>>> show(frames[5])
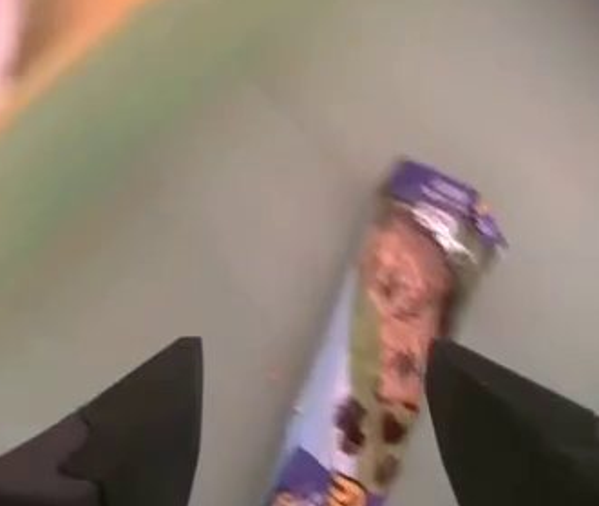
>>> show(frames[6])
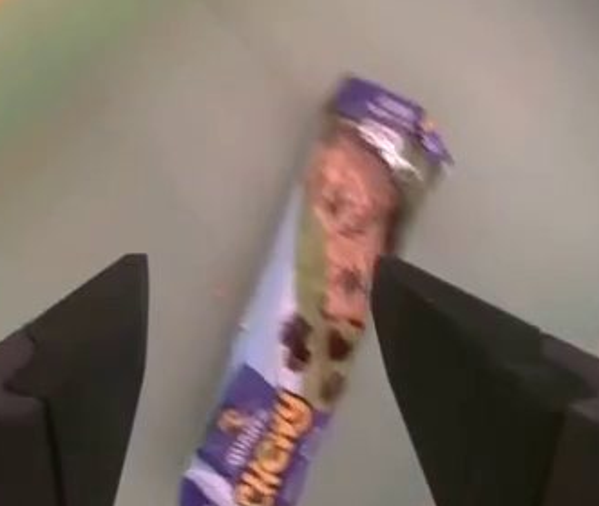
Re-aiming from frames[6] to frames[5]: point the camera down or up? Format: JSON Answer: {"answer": "up"}
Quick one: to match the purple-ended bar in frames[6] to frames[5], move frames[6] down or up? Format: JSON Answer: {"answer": "down"}
